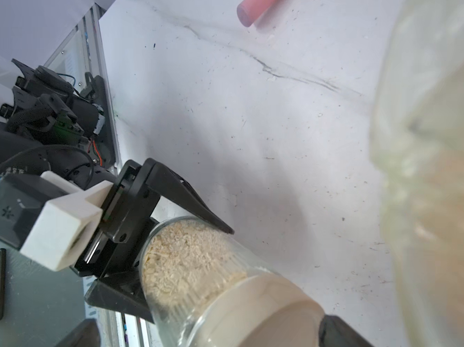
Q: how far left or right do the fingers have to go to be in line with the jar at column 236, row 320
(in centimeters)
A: 1.2 centimeters to the right
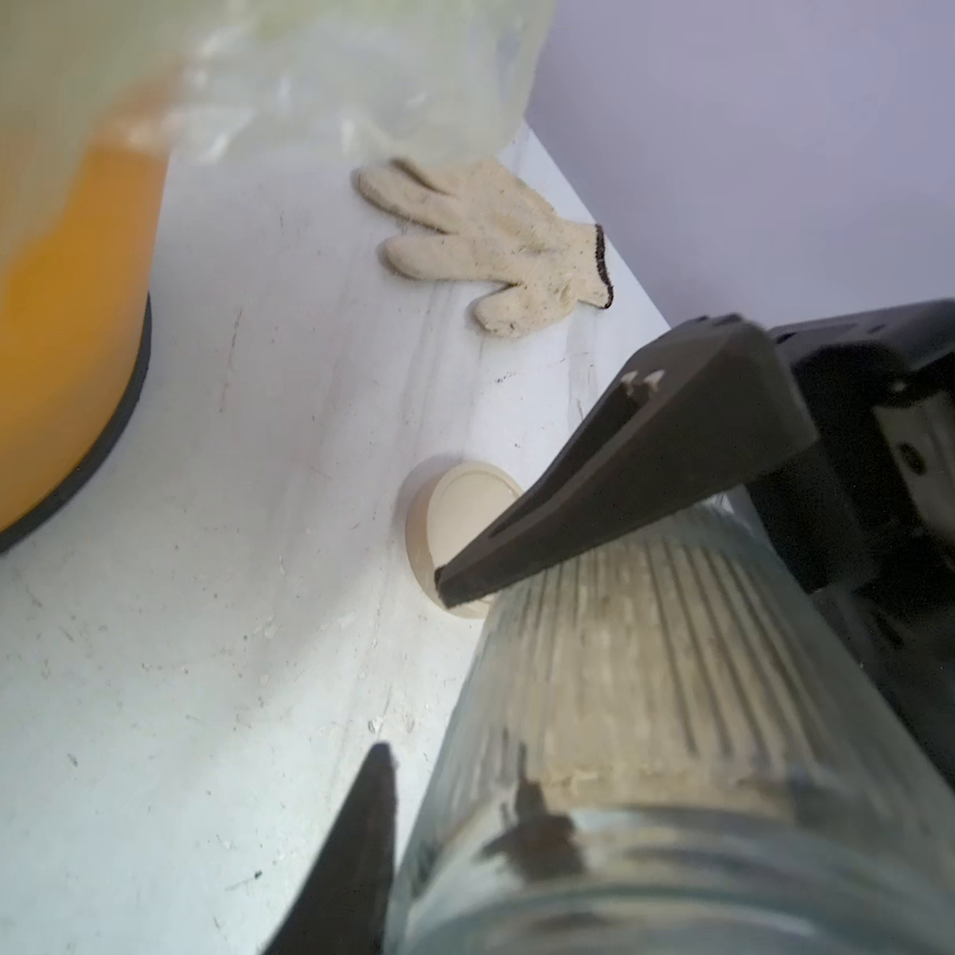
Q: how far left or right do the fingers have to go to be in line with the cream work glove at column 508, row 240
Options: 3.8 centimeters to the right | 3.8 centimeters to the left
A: 3.8 centimeters to the right
